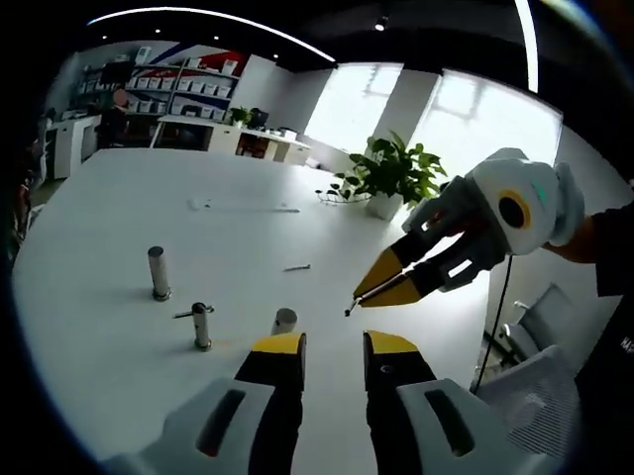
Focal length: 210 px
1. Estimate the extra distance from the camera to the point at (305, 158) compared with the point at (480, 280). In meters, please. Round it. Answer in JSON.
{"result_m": 2.7}
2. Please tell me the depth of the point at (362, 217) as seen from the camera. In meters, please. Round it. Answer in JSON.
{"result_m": 0.8}
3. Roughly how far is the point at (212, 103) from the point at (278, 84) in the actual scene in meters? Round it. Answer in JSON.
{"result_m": 1.9}
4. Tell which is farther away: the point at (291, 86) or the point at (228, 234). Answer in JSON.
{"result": "point at (291, 86)"}
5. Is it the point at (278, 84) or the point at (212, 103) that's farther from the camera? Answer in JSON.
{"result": "point at (278, 84)"}
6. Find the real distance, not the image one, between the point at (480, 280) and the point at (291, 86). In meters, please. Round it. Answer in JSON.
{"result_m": 6.0}
